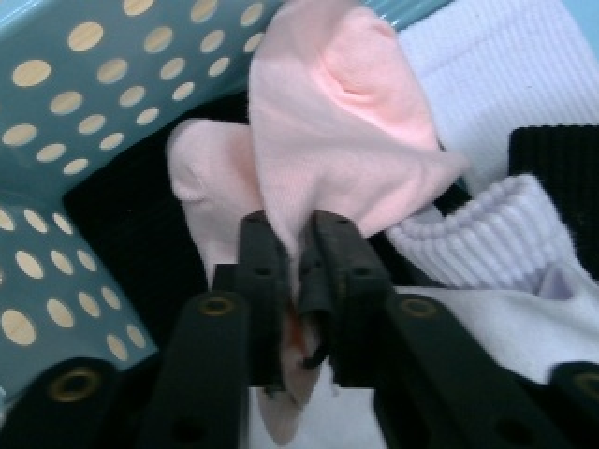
Query: Depth to the white ribbed sock @ (500, 225), please.
Result: roughly 10.6 cm
Query: What distance separates the pink sock @ (332, 122) from the camera?
Result: roughly 11.8 cm
Query: Quick one: depth of point (34, 362)?
Result: roughly 8.1 cm
